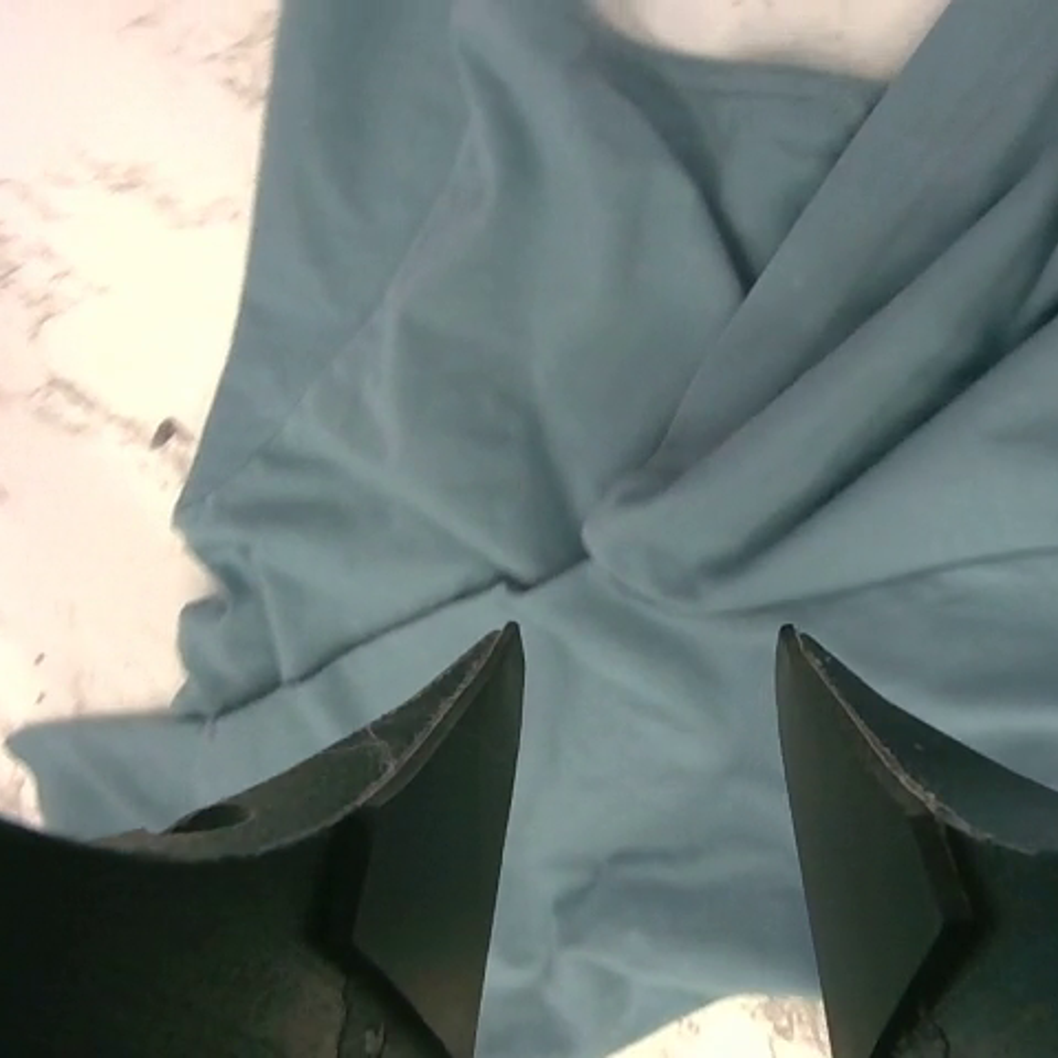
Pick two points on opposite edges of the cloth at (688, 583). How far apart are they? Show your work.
Actual span ≈ 34.2 cm
Opposite edges: (688, 60), (688, 1008)
Span in pixels = 1008 − 60 = 948 px
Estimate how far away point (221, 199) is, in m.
0.317
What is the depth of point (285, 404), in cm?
33.2
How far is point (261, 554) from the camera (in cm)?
35.6
